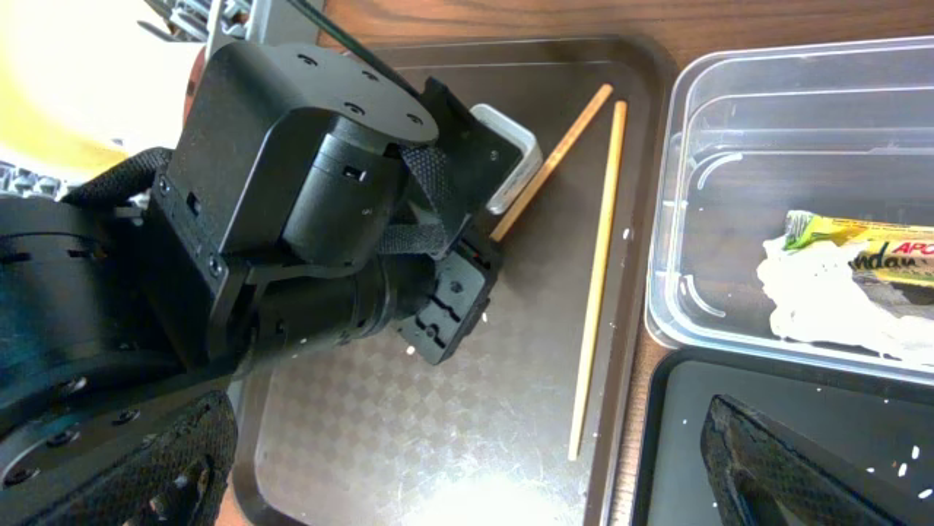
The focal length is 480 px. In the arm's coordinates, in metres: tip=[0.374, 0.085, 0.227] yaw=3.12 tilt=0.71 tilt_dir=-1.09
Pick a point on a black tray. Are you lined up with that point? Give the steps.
Black tray: pixel (864, 415)
Going straight down, the gripper lands at: (599, 375)
Offset right in the image ≈ 0.135 m
Offset up in the image ≈ -0.018 m
Image right, in the arm's axes = (cos(yaw), sin(yaw)) = (cos(3.12), sin(3.12)) = (-1.000, 0.022)
Image up, in the arm's axes = (-sin(yaw), cos(yaw)) = (-0.022, -1.000)
Move = offset right · image right + offset up · image up = 0.135 · (-1.000, 0.022) + (-0.018) · (-0.022, -1.000) = (-0.135, 0.021) m
Target = tip + move = (0.374, 0.085) + (-0.135, 0.021) = (0.239, 0.106) m
Distance to move = √((-0.135)² + 0.021²) = 0.137 m
Lined up (within 0.02 m)? 0.137 ≥ 0.02, so no
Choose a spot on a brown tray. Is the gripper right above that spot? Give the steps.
Brown tray: pixel (390, 440)
Going straight down, the gripper lands at: (599, 375)
Offset right in the image ≈ -0.153 m
Offset up in the image ≈ -0.051 m
Image right, in the arm's axes = (cos(yaw), sin(yaw)) = (cos(3.12), sin(3.12)) = (-1.000, 0.022)
Image up, in the arm's axes = (-sin(yaw), cos(yaw)) = (-0.022, -1.000)
Move = offset right · image right + offset up · image up = -0.153 · (-1.000, 0.022) + (-0.051) · (-0.022, -1.000) = (0.154, 0.048) m
Target = tip + move = (0.374, 0.085) + (0.154, 0.048) = (0.528, 0.133) m
Distance to move = √(0.154² + 0.048²) = 0.161 m
Lined up (within 0.02 m)? 0.161 ≥ 0.02, so no
